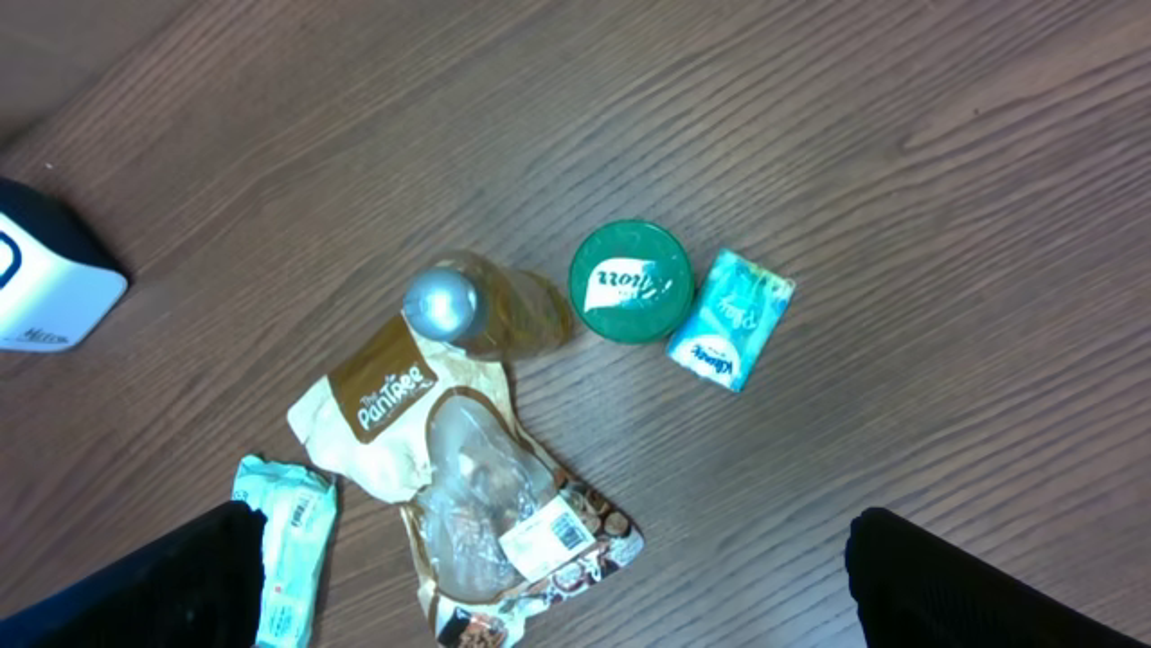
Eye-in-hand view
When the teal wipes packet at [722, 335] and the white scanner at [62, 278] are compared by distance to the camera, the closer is the teal wipes packet.
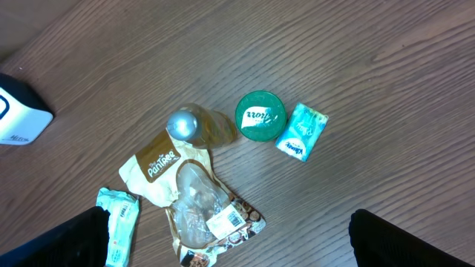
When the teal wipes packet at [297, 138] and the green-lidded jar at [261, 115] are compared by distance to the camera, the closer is the green-lidded jar.
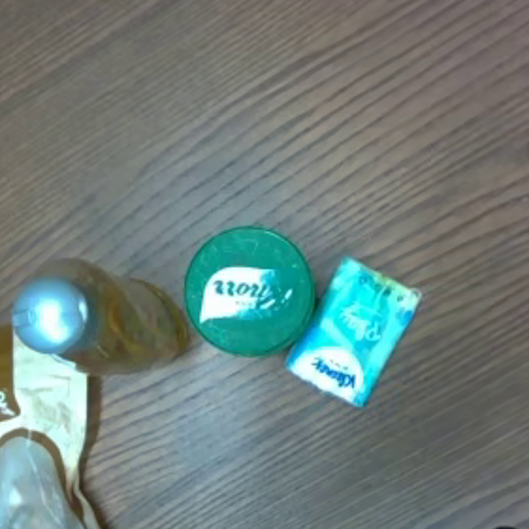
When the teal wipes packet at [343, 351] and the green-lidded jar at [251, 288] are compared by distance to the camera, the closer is the green-lidded jar.
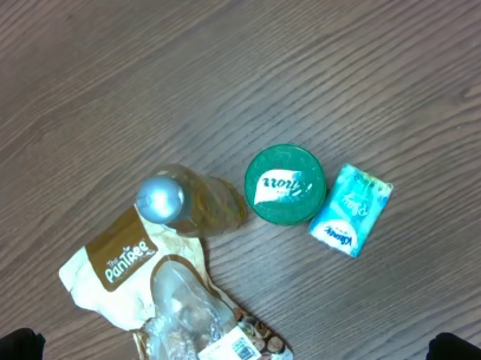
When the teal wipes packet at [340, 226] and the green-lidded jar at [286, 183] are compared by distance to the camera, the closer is the green-lidded jar.
